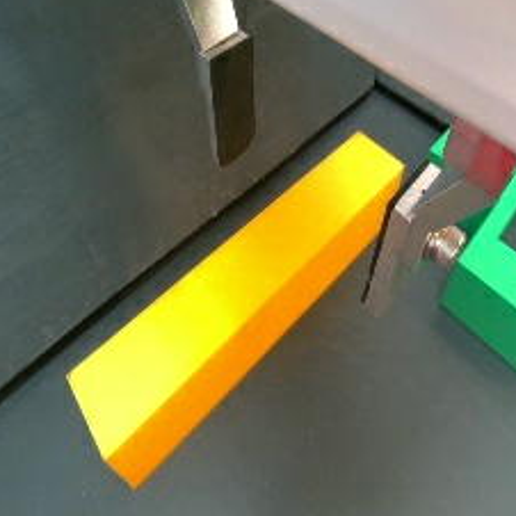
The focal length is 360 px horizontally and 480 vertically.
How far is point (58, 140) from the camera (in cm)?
19.2
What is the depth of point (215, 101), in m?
0.137
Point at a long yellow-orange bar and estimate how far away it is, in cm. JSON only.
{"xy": [154, 382], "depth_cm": 15.3}
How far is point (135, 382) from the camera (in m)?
0.153
